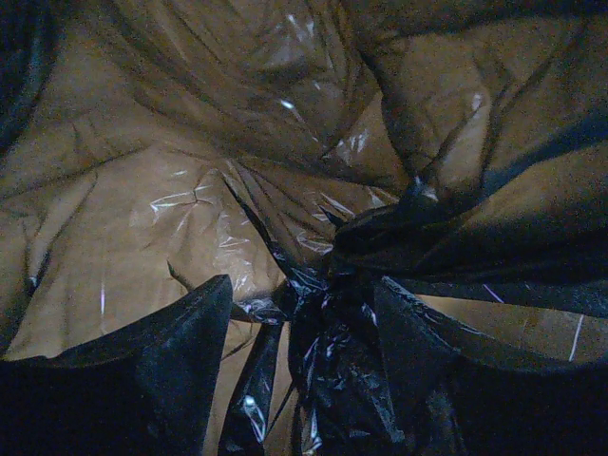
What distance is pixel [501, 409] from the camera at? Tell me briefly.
Pixel [501, 409] sits 0.060 metres from the camera.

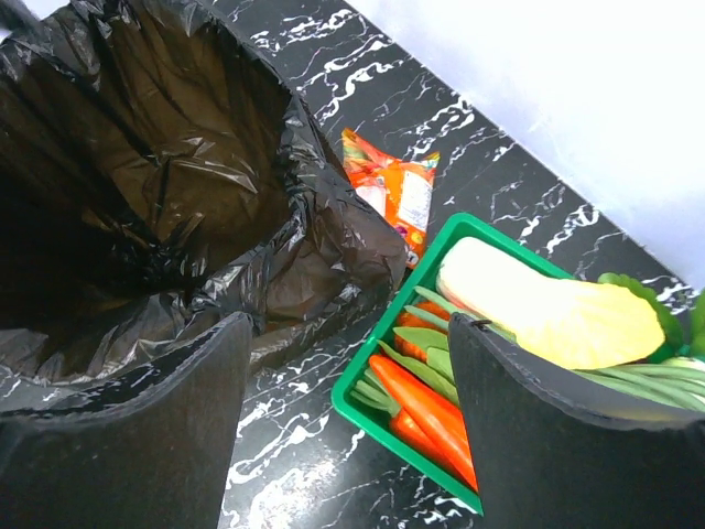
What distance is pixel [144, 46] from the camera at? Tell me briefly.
Pixel [144, 46] sits 0.300 metres from the camera.

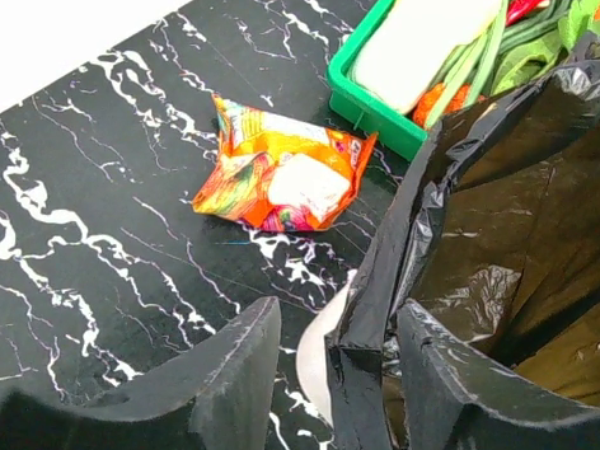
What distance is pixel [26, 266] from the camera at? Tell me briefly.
Pixel [26, 266] sits 0.413 metres from the camera.

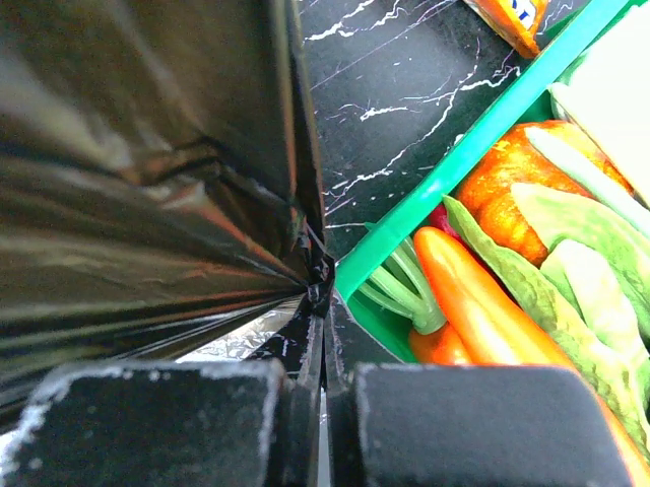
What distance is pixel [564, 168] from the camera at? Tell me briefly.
Pixel [564, 168] sits 0.159 metres from the camera.

